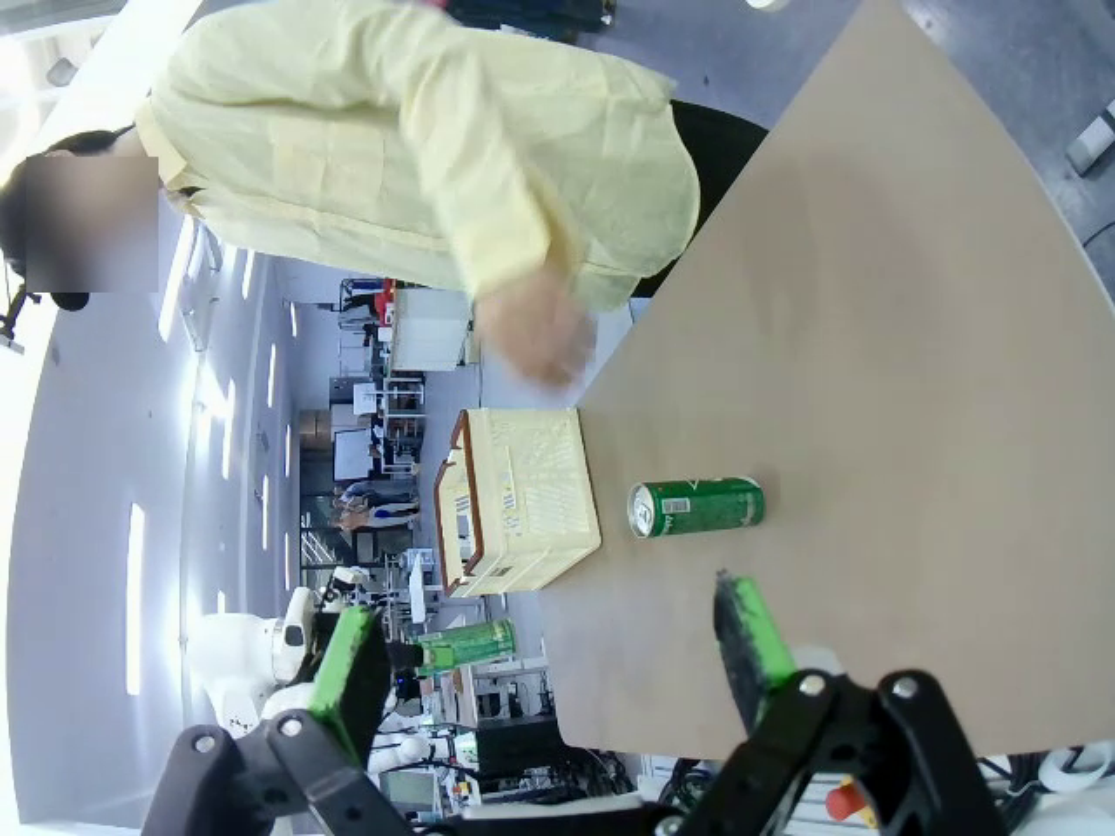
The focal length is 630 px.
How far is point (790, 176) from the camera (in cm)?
54.7
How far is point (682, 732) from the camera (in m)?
0.755
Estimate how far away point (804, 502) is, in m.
0.556
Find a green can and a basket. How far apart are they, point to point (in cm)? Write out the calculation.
Green can: pixel (694, 505), depth ≈ 57.3 cm
Basket: pixel (513, 492), depth ≈ 98.3 cm
Difference across the image ≈ 20.0 cm
Depth difference = 98.3 - 57.3 = 41.0 cm
Straight-line distance = sqrt(difference across the image^2 + depth difference^2) = sqrt(20.0^2 + 41.0^2) = 45.6 cm
